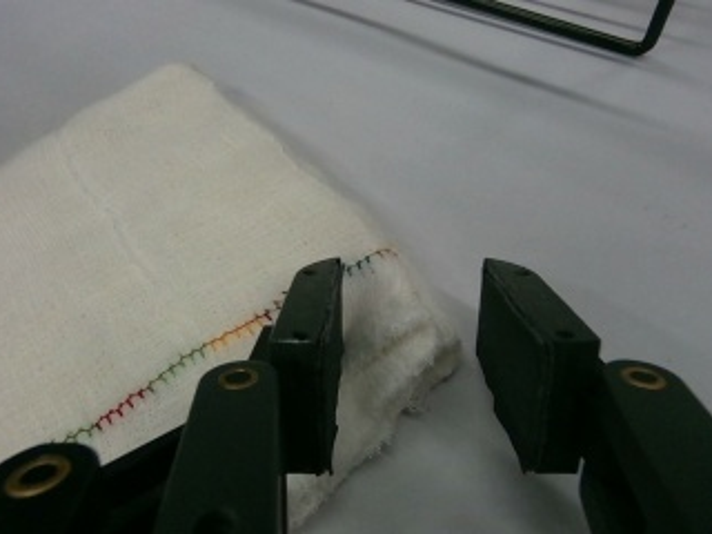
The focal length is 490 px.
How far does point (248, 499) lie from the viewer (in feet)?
0.154

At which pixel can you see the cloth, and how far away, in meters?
[123, 256], 0.119 meters

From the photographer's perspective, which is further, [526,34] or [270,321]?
[526,34]

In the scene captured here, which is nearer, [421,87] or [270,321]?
[270,321]

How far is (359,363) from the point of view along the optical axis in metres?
0.089

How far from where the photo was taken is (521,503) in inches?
3.76

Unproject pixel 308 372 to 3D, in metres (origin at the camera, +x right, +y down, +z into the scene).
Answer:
(-0.007, 0.015, 0.068)

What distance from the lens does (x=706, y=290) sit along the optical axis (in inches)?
4.36

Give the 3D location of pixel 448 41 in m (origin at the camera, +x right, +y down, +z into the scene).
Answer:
(0.033, -0.081, 0.173)

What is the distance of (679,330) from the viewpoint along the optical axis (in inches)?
4.22

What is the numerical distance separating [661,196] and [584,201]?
20 mm

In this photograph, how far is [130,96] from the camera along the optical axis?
0.572 feet

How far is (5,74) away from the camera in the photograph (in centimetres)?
21.2

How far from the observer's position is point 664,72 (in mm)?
148

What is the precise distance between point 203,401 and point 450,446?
0.204 ft

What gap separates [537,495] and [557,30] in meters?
0.150

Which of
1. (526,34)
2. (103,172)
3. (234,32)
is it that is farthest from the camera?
(234,32)

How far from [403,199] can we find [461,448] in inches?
2.75
